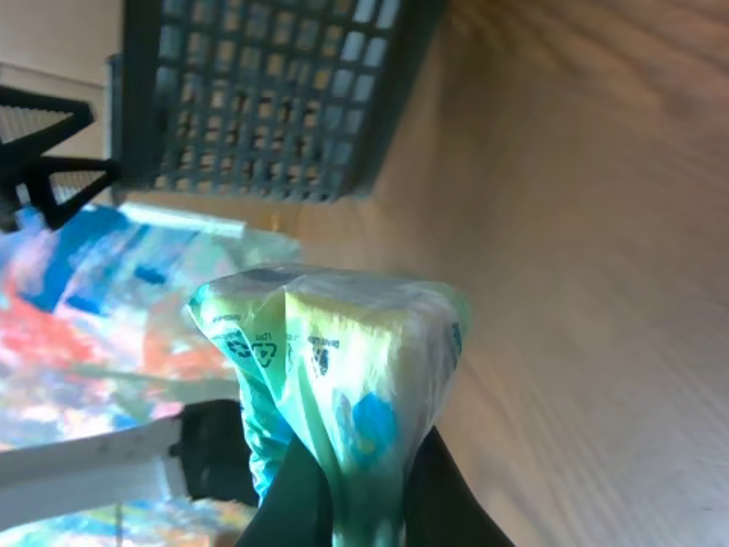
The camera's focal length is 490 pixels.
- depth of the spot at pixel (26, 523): 16.5 inches.
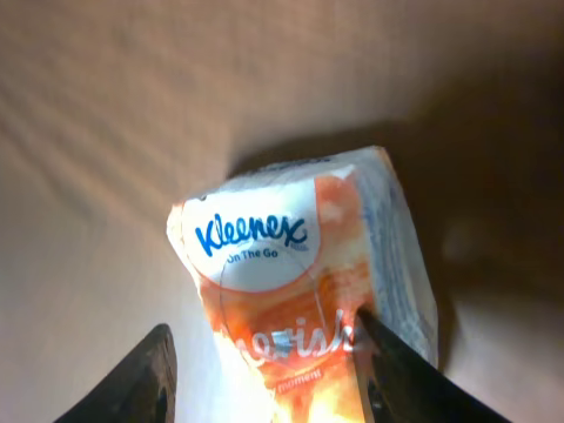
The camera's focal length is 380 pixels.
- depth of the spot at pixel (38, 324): 7.2 inches.
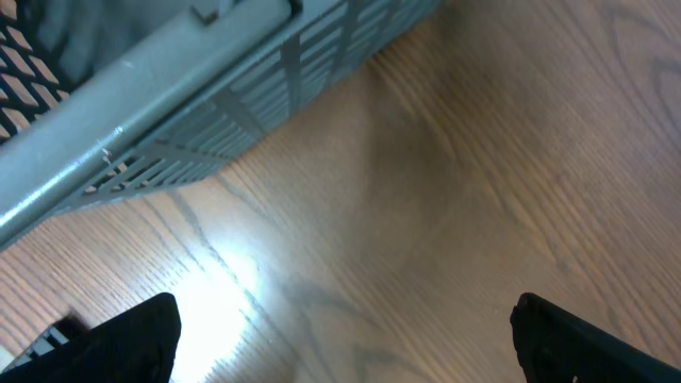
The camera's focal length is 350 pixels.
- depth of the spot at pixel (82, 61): 12.7 inches.
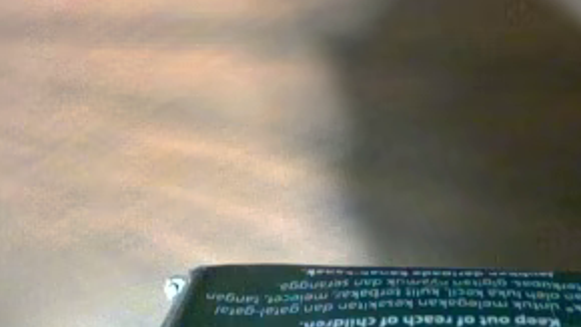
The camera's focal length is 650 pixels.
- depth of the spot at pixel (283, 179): 4.6 inches.
